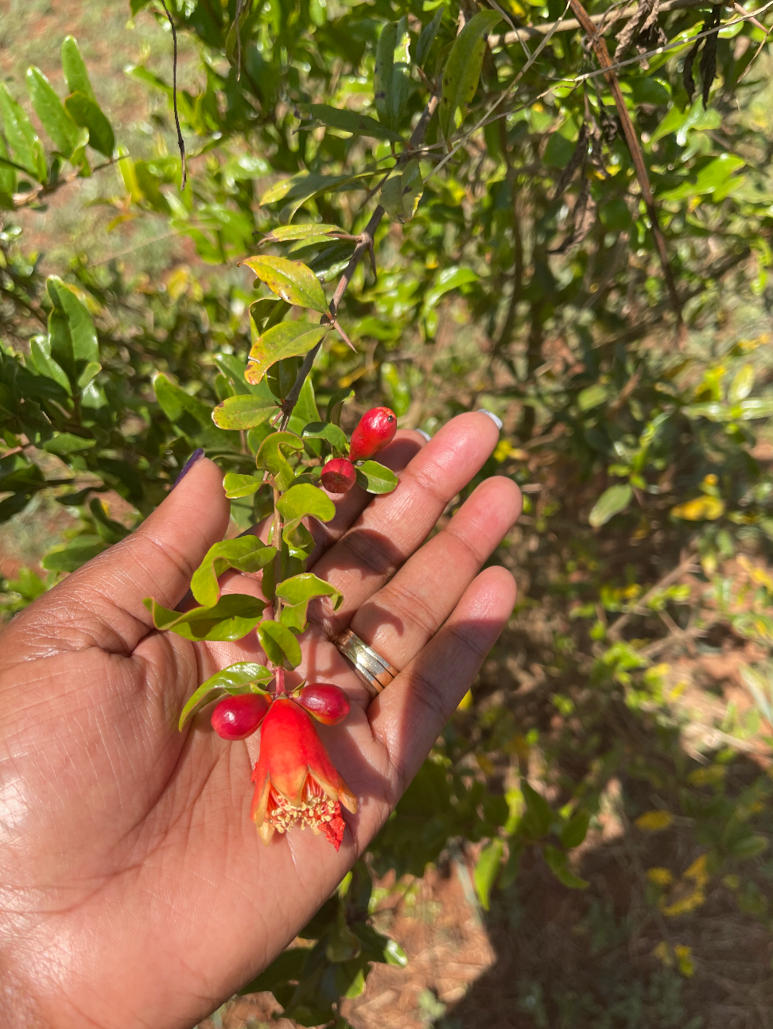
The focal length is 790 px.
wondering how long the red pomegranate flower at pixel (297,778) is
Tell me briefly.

Best guess, 1.6 inches.

